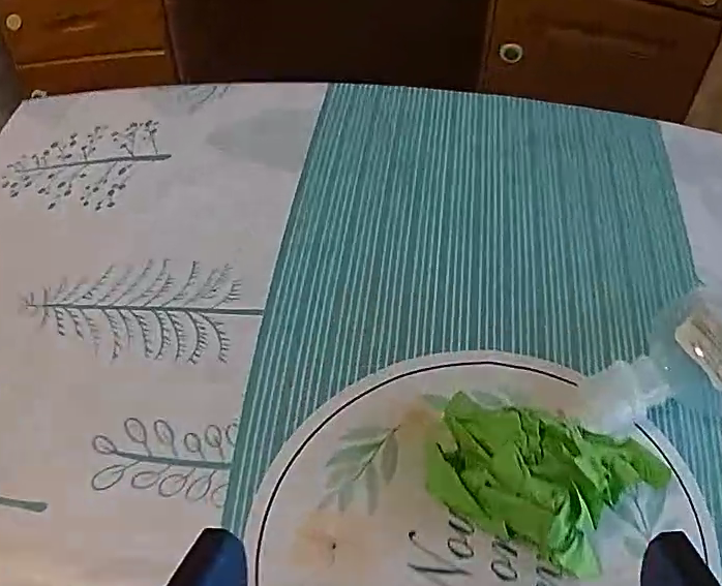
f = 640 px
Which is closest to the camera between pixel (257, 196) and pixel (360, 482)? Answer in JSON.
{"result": "pixel (360, 482)"}
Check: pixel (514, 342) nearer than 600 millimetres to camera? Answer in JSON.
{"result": true}
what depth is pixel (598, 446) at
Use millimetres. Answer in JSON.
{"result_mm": 234}
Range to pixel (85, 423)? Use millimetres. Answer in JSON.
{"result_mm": 282}
